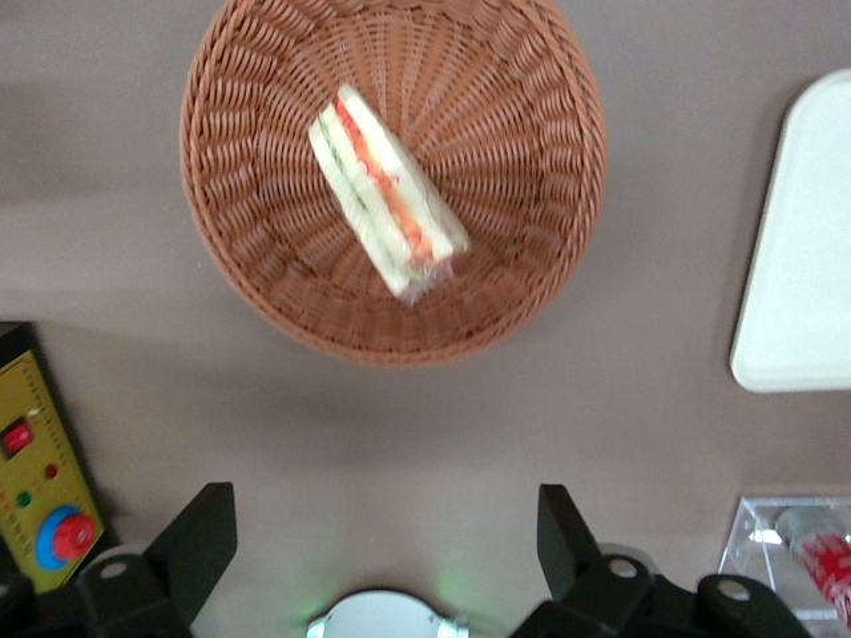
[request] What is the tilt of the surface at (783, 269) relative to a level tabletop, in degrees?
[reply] 0°
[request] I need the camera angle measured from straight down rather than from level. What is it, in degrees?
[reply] 26°
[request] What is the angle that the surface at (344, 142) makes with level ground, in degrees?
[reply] 49°
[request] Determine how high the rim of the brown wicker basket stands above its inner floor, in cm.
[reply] 4.3 centimetres
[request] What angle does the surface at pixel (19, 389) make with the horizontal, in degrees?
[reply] 88°
